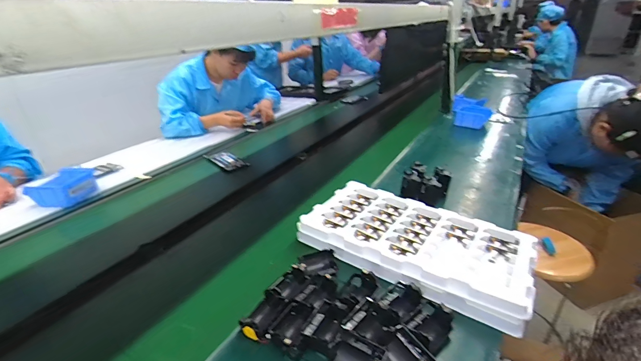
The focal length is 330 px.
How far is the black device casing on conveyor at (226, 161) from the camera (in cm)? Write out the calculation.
Endpoints: (203, 155), (249, 165)
Actual span ≈ 16.7 cm
Span in the image = √((249 - 203)² + (165 - 155)²) = 47 px
Depth = focal length × actual span / span in the image = 330 × 16.7 / 47 = 117.3 cm
